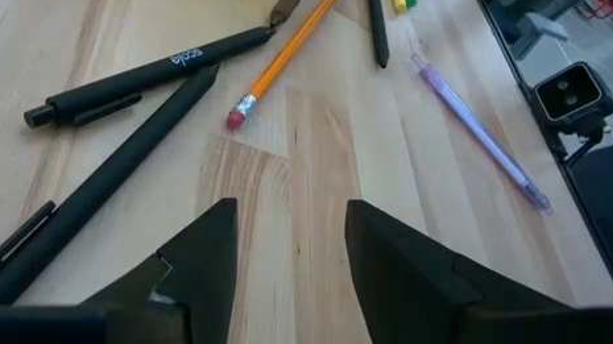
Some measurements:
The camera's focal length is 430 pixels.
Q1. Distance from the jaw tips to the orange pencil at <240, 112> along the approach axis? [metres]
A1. About 0.092 m.

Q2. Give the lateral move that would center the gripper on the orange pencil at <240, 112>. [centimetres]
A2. Left 1.7 cm.

